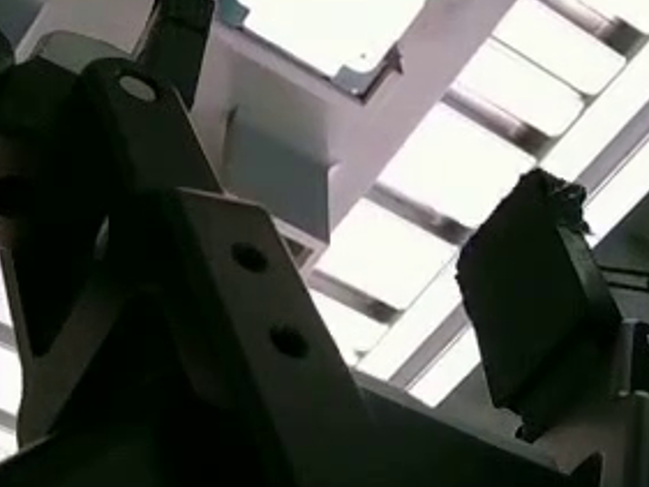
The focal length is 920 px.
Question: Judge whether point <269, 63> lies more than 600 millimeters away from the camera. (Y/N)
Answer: N

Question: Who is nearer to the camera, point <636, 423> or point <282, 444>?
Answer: point <282, 444>

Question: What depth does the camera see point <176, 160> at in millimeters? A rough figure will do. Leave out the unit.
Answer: 99

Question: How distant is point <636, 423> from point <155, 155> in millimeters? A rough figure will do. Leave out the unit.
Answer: 58

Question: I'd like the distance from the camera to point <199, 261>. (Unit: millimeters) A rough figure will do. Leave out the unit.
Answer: 83

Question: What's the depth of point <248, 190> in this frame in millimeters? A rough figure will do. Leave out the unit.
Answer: 241

